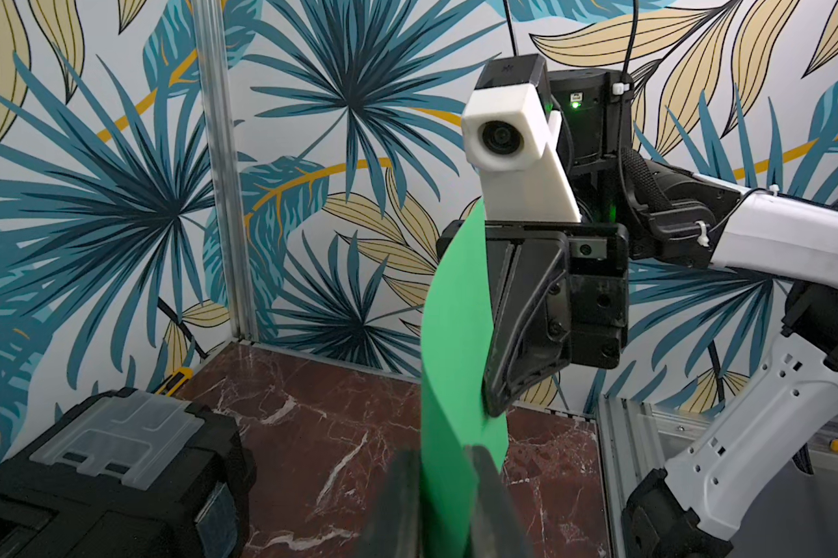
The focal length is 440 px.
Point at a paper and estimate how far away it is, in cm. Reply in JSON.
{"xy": [454, 486], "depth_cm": 7.6}
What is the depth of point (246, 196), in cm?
85.7
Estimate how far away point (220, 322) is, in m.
0.90
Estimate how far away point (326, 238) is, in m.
0.84
